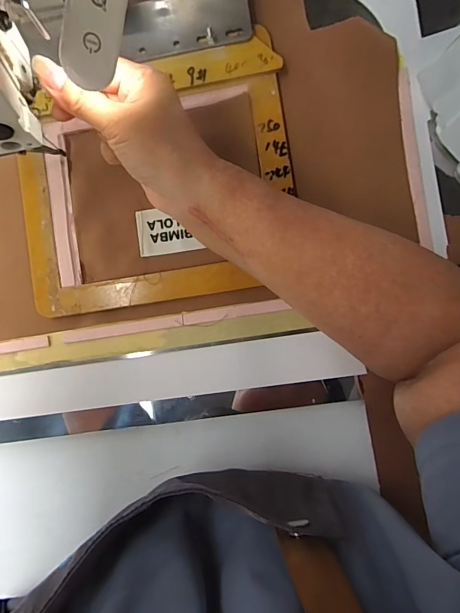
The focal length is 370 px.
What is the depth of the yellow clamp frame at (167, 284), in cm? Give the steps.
Opposite edges: (264, 28), (41, 315)
True span ≈ 31.4 cm
Span in pixels = √((264 − 41)² + (315 − 28)²) = 363 px
Distance from the camera = focal length × true span ÷ span in pixels = 370 × 31.4 ÷ 363 = 32.0 cm
